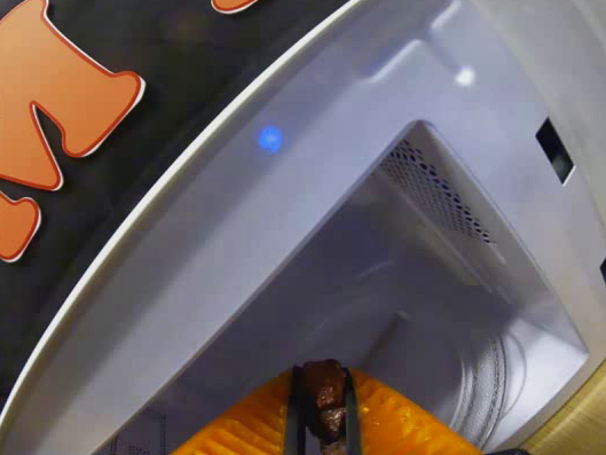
**Question:** Compute the norm of the vector from the spot at pixel (323, 406) to the food seen at (325, 385). (Unit: inches)
**Answer:** 0.4 inches.

**Question:** How much depth separates the spot at pixel (323, 406) from the spot at pixel (68, 181) (inches)?
**Answer:** 12.7 inches.

**Question:** Is the food seen at (325, 385) further back in the scene than the spot at pixel (20, 155)? (yes/no)
**Answer:** No.

**Question:** Nearer to camera: the spot at pixel (574, 350), or the spot at pixel (262, 394)?
**Answer:** The spot at pixel (262, 394).

**Question:** Of the two, the spot at pixel (140, 142) and the spot at pixel (511, 422), which is closest to the camera?
**Answer:** The spot at pixel (511, 422).

**Question:** From the spot at pixel (511, 422), how far is the spot at pixel (20, 155) (inches)?
**Answer:** 24.1 inches.

**Question:** What's the distance between the spot at pixel (262, 394) and the spot at pixel (68, 181) (inches)?
**Answer:** 18.6 inches.

